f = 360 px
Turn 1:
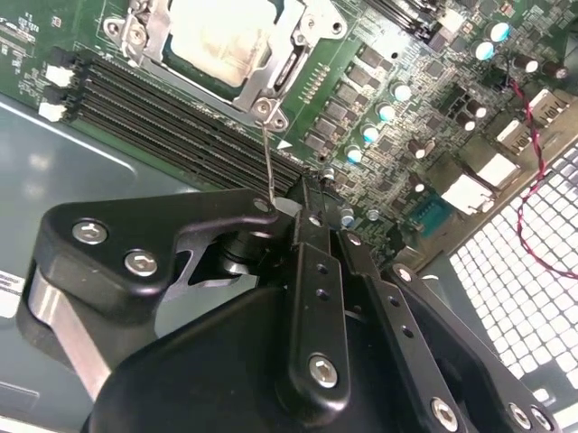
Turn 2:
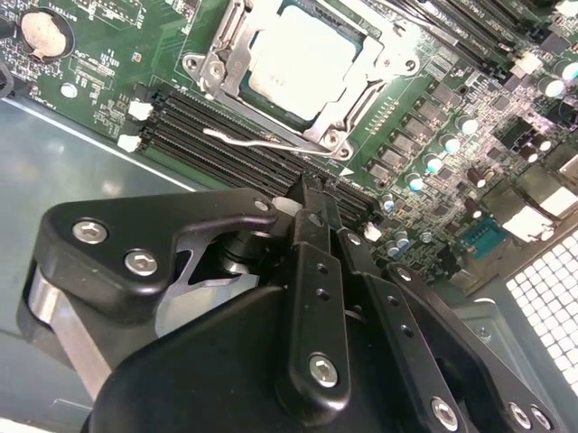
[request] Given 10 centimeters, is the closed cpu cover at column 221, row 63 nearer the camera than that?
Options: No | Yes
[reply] No
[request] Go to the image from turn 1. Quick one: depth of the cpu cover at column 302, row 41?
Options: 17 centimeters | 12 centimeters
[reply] 17 centimeters
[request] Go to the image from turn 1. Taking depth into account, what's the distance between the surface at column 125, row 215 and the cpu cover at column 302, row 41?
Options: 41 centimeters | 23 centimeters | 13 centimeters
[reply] 13 centimeters
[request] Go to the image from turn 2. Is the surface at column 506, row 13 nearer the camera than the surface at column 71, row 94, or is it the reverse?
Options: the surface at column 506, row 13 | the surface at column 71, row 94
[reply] the surface at column 506, row 13
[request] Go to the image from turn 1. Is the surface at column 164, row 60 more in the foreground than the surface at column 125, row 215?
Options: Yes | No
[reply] No
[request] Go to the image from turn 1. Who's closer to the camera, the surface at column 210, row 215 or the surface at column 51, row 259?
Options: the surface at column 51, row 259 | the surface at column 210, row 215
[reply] the surface at column 51, row 259
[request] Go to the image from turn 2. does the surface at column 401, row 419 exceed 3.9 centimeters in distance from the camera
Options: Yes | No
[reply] Yes
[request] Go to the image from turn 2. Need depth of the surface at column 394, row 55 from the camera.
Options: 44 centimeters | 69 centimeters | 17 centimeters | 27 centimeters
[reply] 17 centimeters
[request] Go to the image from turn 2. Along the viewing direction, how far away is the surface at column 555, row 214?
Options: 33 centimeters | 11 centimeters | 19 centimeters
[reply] 19 centimeters
